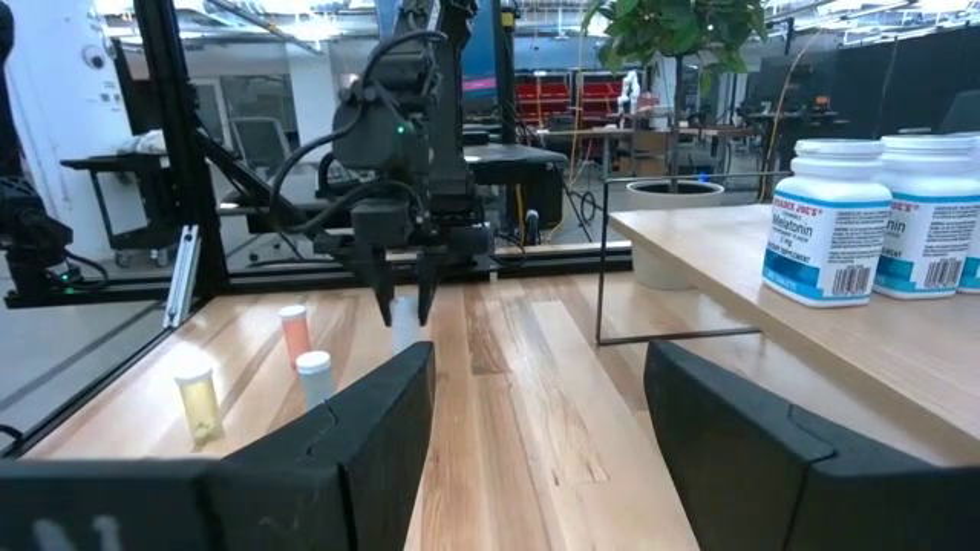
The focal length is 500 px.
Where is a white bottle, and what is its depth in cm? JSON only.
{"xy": [832, 204], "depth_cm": 24.1}
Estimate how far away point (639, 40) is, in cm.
64.2
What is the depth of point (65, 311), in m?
0.72
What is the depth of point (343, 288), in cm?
76.8
